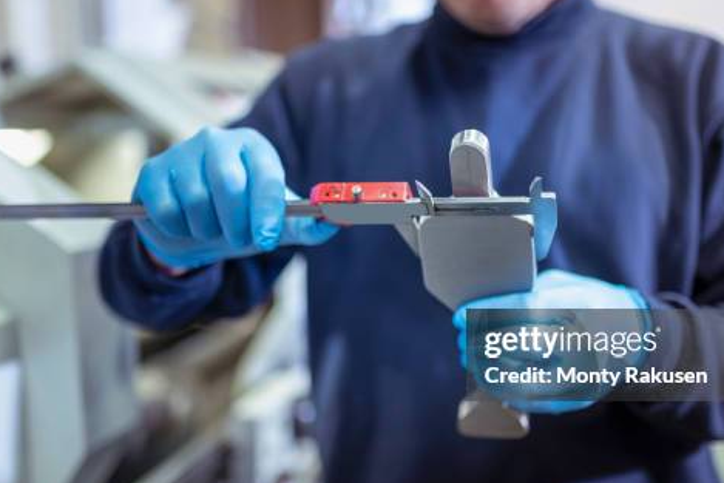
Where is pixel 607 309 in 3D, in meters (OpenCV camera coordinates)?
(0.16, 0.04, 0.43)

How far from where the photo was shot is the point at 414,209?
400 mm

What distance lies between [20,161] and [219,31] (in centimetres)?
170

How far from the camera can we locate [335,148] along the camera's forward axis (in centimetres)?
75

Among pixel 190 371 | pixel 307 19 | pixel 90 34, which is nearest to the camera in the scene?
pixel 190 371

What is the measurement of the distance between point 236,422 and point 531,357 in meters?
0.87

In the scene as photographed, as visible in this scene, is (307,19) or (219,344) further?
(307,19)

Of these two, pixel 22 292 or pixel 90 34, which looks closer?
pixel 22 292

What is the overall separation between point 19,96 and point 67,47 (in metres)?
0.51

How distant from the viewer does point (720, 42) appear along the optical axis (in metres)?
0.68

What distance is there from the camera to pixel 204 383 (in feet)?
4.73

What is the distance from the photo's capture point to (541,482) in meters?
0.67

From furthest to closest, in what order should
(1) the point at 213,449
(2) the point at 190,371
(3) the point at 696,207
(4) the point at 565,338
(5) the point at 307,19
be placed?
(5) the point at 307,19 → (2) the point at 190,371 → (1) the point at 213,449 → (3) the point at 696,207 → (4) the point at 565,338

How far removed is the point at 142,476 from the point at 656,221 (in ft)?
2.86

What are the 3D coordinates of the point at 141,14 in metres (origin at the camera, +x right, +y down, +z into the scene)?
(-0.64, -0.66, 1.94)

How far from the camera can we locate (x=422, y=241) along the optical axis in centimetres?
43

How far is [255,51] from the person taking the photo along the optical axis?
7.95 ft

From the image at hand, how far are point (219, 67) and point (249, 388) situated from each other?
0.73 metres

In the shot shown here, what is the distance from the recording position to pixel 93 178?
3.78ft

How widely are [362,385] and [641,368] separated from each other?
396mm

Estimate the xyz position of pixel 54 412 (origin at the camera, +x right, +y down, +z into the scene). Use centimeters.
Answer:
(-29, 16, 64)

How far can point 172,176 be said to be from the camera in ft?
1.69

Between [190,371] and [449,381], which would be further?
[190,371]
